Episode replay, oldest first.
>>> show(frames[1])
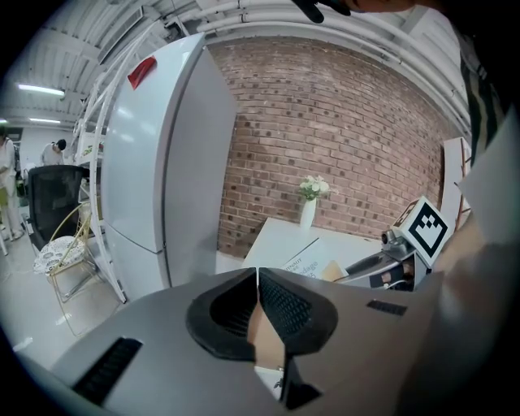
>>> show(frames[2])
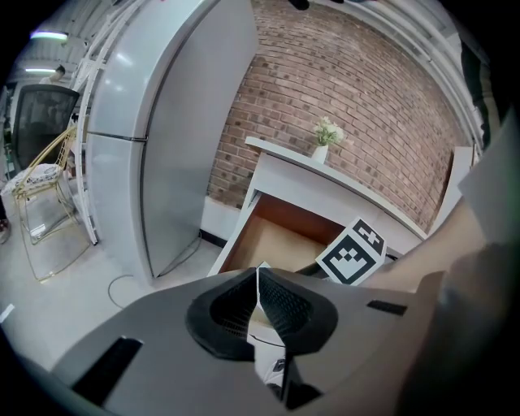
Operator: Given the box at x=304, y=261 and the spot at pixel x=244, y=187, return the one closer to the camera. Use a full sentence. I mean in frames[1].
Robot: Between the box at x=304, y=261 and the spot at pixel x=244, y=187, the one that comes first in depth is the box at x=304, y=261.
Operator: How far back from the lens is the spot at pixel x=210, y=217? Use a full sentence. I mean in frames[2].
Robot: The spot at pixel x=210, y=217 has a depth from the camera of 92.1 centimetres.
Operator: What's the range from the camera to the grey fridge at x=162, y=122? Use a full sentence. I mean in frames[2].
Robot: The camera is separated from the grey fridge at x=162, y=122 by 27.6 centimetres.
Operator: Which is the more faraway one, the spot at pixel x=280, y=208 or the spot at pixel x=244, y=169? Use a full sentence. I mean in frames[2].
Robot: Comparing how far the spot at pixel x=280, y=208 and the spot at pixel x=244, y=169 are from the camera, the farther is the spot at pixel x=244, y=169.
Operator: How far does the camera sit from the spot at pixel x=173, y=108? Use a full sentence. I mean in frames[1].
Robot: The spot at pixel x=173, y=108 appears at a camera distance of 27.0 centimetres.
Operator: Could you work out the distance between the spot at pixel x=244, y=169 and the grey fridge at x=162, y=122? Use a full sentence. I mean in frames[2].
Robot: The spot at pixel x=244, y=169 and the grey fridge at x=162, y=122 sit about 56.3 centimetres from each other.
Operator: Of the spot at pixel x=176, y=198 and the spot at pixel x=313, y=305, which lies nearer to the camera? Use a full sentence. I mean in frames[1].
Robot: Between the spot at pixel x=176, y=198 and the spot at pixel x=313, y=305, the one closer to the camera is the spot at pixel x=313, y=305.
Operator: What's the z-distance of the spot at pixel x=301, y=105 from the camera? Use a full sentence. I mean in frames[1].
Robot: Looking through the camera, the spot at pixel x=301, y=105 is about 70.8 centimetres away.
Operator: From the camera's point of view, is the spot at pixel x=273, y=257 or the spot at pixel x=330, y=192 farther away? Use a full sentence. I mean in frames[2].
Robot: When the spot at pixel x=330, y=192 and the spot at pixel x=273, y=257 are compared by camera distance, the farther is the spot at pixel x=273, y=257.
